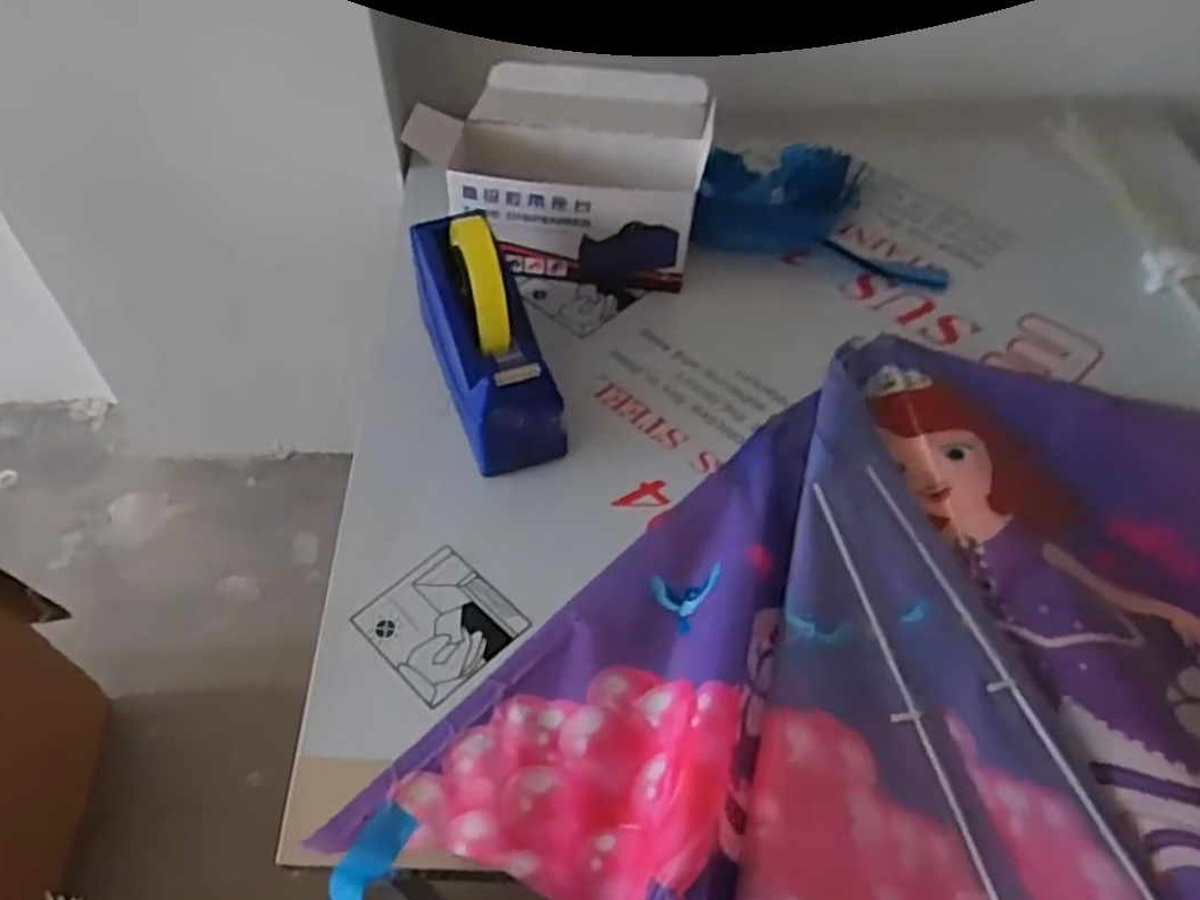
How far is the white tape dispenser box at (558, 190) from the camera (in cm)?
76.3
